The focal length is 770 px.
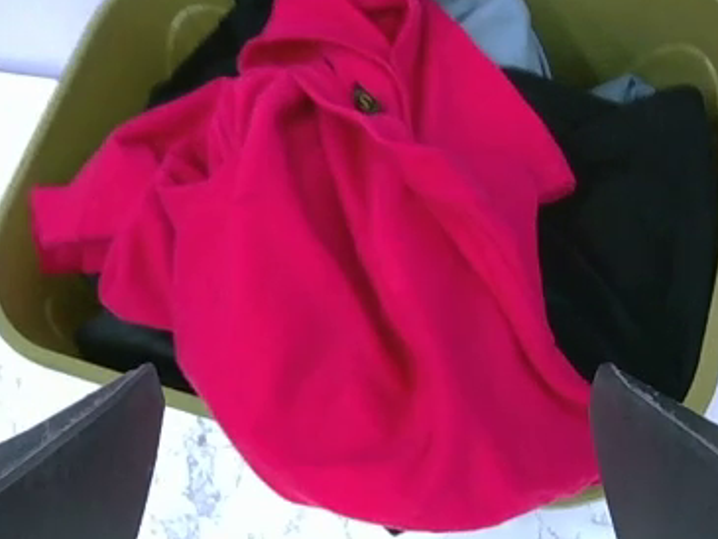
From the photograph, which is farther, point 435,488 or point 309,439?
point 309,439

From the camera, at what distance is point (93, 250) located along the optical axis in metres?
0.420

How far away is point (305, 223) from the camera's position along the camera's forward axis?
0.314 meters

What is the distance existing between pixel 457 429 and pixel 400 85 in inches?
6.85

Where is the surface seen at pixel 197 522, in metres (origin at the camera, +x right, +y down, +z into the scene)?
(-0.107, 0.169, 0.512)

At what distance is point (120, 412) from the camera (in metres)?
0.129

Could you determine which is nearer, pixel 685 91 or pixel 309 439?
pixel 309 439

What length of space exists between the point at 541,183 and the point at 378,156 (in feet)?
0.291

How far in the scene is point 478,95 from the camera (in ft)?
1.218

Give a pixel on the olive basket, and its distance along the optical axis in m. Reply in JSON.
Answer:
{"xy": [715, 26], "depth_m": 0.366}

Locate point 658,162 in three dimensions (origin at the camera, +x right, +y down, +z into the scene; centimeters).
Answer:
(14.5, -5.2, 36.9)

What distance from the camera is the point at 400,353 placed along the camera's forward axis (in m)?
0.287

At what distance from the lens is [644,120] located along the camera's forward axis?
38.4cm

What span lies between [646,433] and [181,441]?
46.1 cm

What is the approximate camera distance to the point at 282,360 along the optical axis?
0.968 ft

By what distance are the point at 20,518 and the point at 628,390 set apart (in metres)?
0.094

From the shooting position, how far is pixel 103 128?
48.8 cm

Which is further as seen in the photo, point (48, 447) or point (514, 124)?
point (514, 124)
